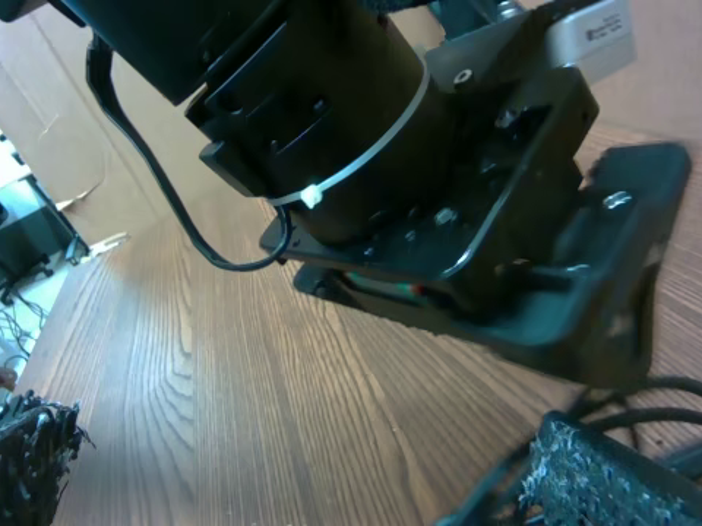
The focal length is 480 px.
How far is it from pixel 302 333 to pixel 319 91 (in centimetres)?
38.0

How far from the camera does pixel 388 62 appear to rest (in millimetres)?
107

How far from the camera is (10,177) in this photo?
3.210 metres

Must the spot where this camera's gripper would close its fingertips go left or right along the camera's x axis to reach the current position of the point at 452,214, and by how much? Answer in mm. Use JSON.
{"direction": "right", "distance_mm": 33}

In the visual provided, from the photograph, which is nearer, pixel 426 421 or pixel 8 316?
pixel 426 421

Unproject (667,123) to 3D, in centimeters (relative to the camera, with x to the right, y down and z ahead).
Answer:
(31.8, -14.1, 50.7)

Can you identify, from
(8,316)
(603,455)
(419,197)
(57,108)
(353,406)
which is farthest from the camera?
(8,316)

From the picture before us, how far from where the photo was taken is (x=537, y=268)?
112mm

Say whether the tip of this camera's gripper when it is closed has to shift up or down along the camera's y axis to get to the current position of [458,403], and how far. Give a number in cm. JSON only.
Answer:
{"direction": "down", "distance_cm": 6.5}

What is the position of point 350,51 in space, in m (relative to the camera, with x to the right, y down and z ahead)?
(0.000, -0.045, 0.102)

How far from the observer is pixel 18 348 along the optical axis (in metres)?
2.308

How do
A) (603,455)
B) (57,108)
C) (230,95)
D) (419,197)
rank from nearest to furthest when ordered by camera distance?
(603,455)
(230,95)
(419,197)
(57,108)

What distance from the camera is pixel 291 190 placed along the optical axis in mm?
119

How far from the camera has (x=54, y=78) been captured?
0.749m

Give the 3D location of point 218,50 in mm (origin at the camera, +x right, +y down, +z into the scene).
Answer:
(-28, -44, 96)

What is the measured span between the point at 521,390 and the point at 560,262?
0.805 ft

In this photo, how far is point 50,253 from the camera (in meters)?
3.361

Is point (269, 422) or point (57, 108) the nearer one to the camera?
point (269, 422)

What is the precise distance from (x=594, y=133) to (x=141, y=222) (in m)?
0.762

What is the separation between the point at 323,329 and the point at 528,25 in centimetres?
34.6

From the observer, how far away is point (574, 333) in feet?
0.331

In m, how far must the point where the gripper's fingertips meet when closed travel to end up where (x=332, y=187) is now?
0.057

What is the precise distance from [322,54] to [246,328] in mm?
434

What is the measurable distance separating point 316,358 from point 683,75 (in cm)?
42.9

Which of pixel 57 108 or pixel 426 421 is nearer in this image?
pixel 426 421

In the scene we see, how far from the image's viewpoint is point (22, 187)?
128.11 inches

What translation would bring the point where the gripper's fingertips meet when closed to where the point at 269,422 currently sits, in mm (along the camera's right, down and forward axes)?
(-58, 97, 291)
